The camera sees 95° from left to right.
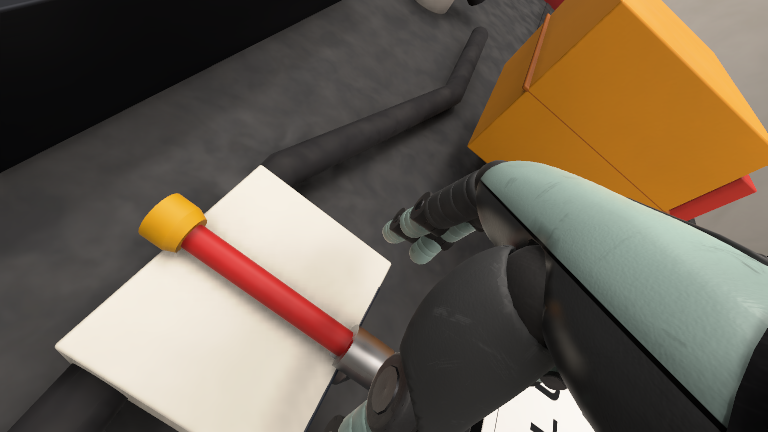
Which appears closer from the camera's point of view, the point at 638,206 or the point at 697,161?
the point at 638,206

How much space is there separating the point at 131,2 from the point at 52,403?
0.834 feet

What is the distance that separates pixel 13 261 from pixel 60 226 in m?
0.033

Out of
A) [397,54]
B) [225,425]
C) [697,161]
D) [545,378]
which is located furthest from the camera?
[397,54]

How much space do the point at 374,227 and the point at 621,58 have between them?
27.1cm

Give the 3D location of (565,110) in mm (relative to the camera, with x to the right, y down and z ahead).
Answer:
(170, -99, 334)

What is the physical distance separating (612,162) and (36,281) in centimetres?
47.6

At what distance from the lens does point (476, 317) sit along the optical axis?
7.4cm

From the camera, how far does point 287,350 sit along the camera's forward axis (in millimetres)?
219

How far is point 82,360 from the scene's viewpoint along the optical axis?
0.561ft

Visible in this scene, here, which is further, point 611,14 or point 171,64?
point 171,64

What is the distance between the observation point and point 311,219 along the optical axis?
0.272 meters

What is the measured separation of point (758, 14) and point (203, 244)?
311.2cm

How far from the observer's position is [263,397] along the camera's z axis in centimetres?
20.0

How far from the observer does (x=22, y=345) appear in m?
0.217

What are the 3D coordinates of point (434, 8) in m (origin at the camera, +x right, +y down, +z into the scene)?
(0.106, -0.436, 0.747)

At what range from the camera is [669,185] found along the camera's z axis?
13.40 inches

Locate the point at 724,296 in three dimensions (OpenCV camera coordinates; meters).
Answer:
(0.044, 0.010, 0.046)

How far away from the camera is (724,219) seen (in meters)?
2.826

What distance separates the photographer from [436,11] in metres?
0.755

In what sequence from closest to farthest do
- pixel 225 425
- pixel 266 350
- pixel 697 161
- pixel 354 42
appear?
pixel 225 425 → pixel 266 350 → pixel 697 161 → pixel 354 42

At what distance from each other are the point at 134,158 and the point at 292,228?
16.3cm

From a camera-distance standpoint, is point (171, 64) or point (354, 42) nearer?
point (171, 64)
